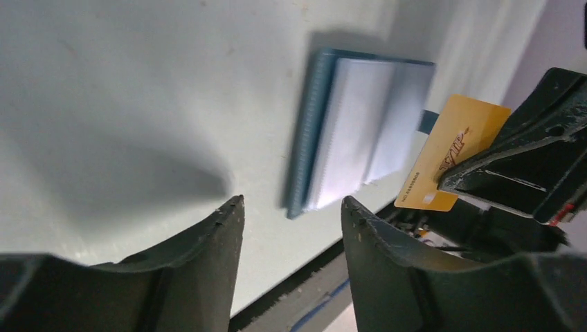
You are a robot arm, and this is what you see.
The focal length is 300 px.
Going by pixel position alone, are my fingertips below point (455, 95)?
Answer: Yes.
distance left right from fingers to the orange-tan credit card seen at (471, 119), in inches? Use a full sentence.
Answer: The lateral offset of the orange-tan credit card seen at (471, 119) from the gripper fingertips is 4.7 inches to the right.
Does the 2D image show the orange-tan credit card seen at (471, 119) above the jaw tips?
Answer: Yes.
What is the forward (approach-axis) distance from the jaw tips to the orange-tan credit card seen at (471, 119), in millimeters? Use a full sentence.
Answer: The gripper's remaining advance to be level with the orange-tan credit card seen at (471, 119) is 68 millimeters.
